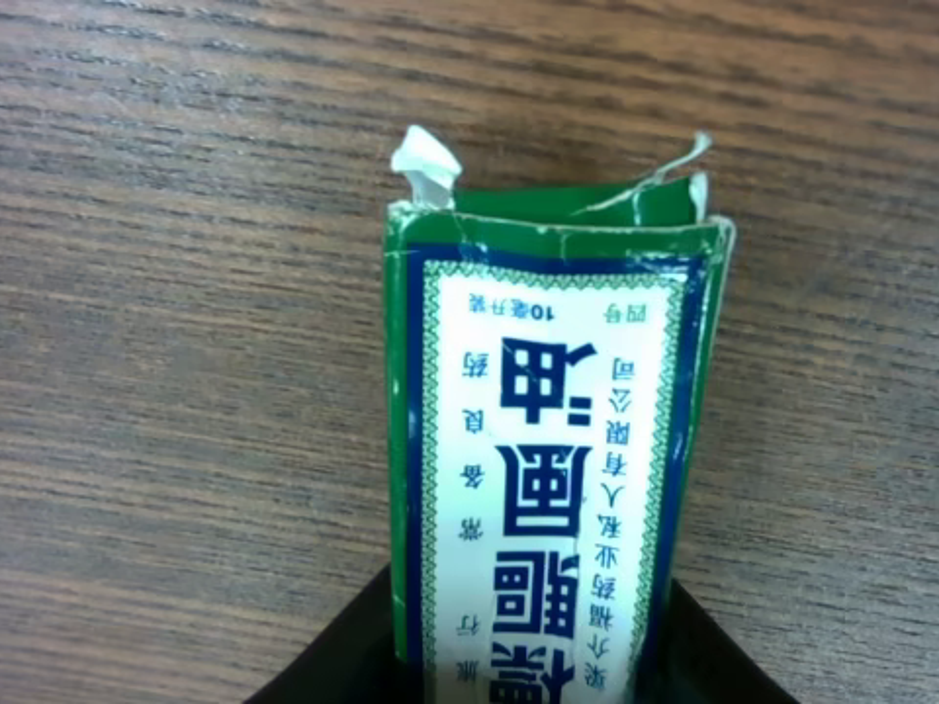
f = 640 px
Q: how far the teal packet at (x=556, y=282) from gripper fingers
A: roughly 5.5 cm
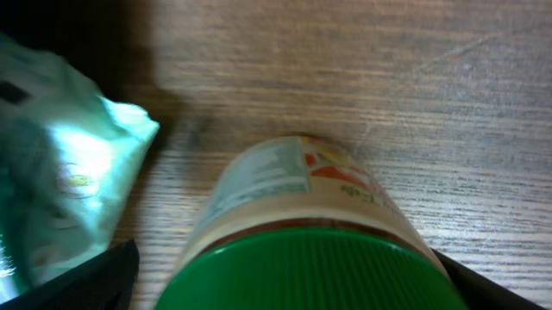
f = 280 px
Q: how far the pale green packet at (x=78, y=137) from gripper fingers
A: roughly 7.0 cm
